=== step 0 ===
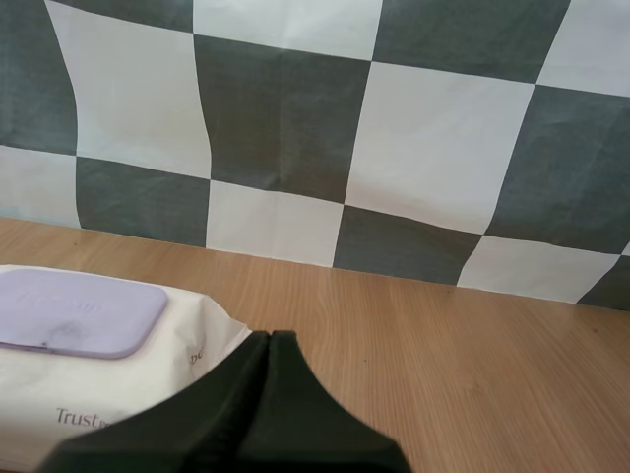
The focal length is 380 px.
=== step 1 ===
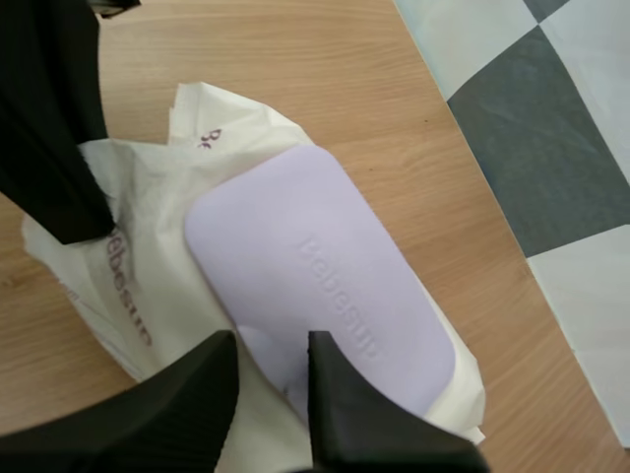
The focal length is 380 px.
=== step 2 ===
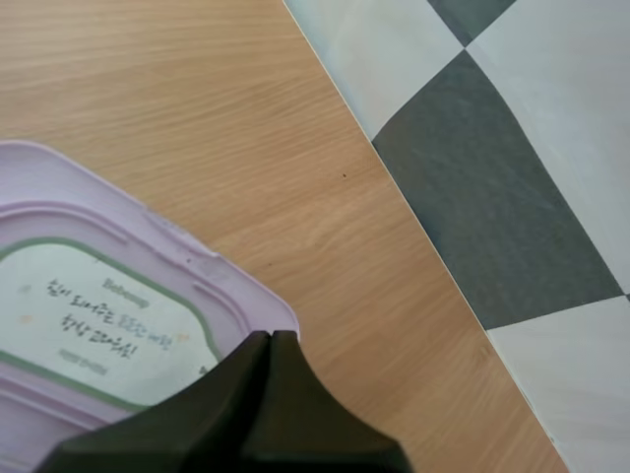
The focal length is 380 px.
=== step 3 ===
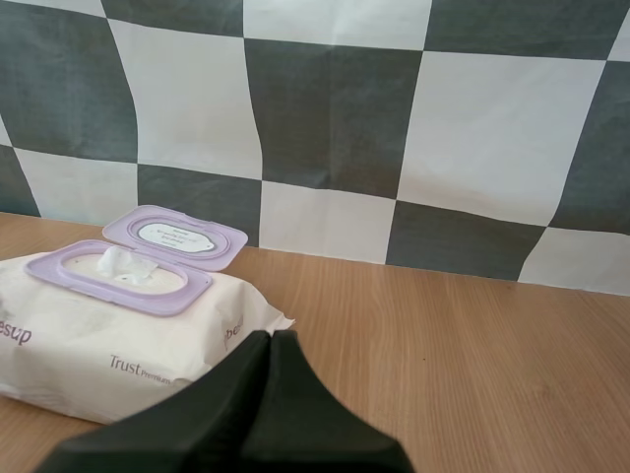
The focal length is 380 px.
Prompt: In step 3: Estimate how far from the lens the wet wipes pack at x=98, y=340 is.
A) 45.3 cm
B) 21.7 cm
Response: B

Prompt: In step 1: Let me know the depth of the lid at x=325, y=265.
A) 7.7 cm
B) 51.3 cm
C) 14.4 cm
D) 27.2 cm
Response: C

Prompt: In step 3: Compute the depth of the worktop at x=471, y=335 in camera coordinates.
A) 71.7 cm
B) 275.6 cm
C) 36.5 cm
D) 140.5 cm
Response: C

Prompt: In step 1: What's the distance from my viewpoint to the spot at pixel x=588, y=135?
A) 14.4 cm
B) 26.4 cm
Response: B

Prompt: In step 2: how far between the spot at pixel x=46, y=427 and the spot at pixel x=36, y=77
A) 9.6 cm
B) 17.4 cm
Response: B

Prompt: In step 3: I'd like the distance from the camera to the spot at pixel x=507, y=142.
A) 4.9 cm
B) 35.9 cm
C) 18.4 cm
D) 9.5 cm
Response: B

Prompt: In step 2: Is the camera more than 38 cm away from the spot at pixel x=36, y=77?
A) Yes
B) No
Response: B

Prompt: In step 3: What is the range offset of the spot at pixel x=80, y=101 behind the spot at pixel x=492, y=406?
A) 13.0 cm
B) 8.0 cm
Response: A

